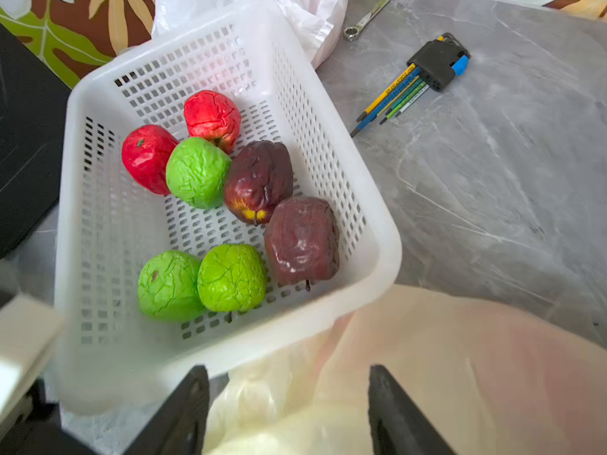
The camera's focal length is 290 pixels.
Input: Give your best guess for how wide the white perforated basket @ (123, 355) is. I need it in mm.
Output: ~262 millimetres.
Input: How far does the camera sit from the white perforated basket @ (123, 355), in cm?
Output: ~24.3 centimetres.
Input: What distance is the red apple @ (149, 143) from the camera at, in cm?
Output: ~32.7 centimetres.
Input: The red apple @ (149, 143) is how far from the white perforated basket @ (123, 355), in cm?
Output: ~20.2 centimetres.
